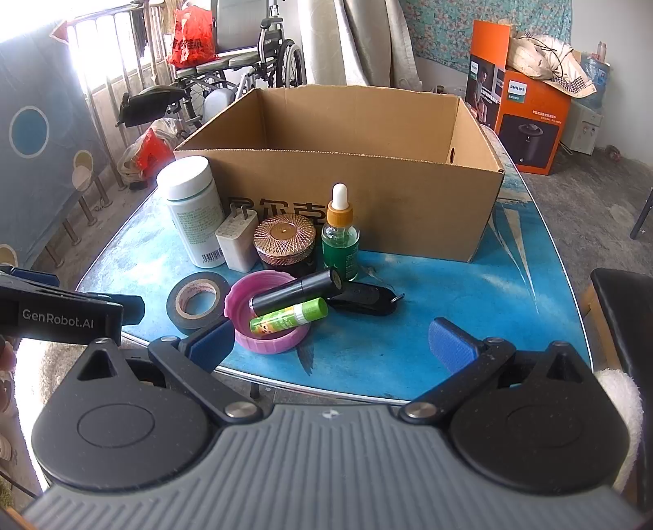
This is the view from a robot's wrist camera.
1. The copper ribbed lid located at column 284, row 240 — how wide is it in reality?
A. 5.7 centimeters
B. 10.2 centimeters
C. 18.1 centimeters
A
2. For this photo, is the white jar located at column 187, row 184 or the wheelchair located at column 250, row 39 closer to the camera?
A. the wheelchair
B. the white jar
B
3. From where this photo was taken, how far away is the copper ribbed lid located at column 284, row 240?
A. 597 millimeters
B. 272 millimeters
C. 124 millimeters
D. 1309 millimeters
B
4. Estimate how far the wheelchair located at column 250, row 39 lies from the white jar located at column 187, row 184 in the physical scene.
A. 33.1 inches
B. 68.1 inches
B
